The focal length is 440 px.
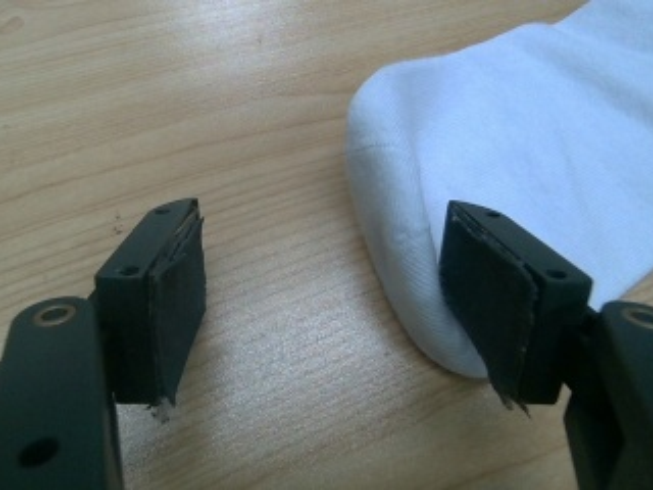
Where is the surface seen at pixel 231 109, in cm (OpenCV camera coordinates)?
(-2.9, -4.1, 13.2)

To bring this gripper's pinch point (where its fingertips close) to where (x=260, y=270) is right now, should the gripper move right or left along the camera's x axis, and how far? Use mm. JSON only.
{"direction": "left", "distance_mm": 18}

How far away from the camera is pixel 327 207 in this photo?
11.9cm

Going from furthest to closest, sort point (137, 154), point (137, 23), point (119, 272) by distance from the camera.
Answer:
point (137, 23) → point (137, 154) → point (119, 272)

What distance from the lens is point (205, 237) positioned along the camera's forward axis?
112mm

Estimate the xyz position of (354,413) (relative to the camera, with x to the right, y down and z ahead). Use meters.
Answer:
(0.006, 0.037, 0.097)

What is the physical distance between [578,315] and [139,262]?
0.069 metres

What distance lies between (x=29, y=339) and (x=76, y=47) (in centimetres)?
11.8

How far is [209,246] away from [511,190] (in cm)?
7.6

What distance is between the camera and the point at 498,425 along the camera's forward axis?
0.099 metres

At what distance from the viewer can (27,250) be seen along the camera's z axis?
106 mm

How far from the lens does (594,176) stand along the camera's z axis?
5.17 inches

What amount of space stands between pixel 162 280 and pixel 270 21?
0.116 metres

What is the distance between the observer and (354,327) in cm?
10.5

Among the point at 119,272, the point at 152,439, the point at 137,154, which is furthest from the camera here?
the point at 137,154

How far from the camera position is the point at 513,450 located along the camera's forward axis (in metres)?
0.097

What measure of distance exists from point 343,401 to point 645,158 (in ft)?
0.374

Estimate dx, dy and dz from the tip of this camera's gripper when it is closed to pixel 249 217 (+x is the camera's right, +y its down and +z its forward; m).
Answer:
(-0.022, -0.009, 0.004)

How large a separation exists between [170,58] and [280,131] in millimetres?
47

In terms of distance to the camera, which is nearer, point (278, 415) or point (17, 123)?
point (278, 415)

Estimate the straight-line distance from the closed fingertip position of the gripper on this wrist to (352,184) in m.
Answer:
0.019

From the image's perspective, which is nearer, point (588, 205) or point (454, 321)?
point (454, 321)

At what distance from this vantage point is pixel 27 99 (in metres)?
0.127

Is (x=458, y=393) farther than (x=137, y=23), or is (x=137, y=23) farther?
(x=137, y=23)

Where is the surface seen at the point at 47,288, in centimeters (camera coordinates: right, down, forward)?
(-6.8, 1.1, 10.2)

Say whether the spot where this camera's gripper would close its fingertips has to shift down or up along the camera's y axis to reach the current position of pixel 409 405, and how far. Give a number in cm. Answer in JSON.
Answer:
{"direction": "down", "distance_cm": 3.3}

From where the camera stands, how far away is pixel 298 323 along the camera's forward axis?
10.4cm
